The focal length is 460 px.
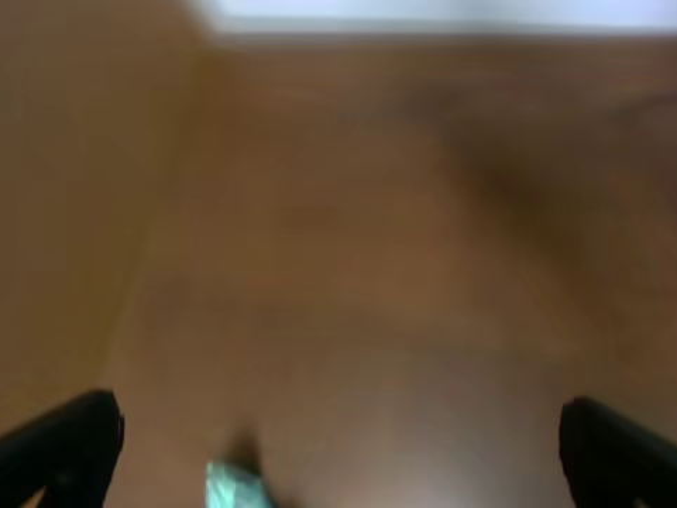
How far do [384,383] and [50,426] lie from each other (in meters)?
0.403

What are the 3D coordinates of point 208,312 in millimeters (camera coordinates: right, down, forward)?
(-152, 68, 533)

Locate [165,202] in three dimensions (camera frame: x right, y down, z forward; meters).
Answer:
(-0.225, -0.067, 0.595)

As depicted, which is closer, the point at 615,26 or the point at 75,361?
the point at 615,26

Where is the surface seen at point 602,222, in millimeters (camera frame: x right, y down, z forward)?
(253, -30, 435)

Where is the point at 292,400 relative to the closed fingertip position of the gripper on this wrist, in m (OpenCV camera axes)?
(-0.047, 0.118, 0.382)

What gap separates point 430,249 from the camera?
1.564 feet

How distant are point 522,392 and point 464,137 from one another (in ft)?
0.882

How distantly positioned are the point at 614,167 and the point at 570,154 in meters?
0.042

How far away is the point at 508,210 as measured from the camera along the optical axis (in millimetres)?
463

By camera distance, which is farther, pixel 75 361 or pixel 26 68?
pixel 75 361

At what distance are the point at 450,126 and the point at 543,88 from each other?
0.341ft

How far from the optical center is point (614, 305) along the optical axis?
413 millimetres

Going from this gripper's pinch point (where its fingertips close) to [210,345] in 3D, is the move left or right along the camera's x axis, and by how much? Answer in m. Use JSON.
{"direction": "left", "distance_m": 0.145}

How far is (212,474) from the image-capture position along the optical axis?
0.468 m

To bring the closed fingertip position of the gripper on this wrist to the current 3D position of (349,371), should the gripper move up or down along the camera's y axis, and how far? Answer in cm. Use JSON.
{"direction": "down", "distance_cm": 8.6}

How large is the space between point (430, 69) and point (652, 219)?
11.14 inches

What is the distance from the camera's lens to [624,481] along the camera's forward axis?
7.3 cm

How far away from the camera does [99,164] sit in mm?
513

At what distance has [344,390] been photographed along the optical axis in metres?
0.464

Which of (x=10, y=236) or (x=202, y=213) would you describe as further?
(x=202, y=213)

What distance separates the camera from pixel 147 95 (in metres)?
0.552

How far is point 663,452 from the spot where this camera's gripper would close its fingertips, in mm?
57

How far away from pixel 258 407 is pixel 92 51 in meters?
0.415

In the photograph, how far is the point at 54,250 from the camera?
1.590ft

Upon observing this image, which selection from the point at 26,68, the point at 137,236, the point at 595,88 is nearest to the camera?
the point at 26,68

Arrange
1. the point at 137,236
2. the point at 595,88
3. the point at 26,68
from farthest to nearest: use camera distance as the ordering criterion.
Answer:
the point at 137,236
the point at 595,88
the point at 26,68
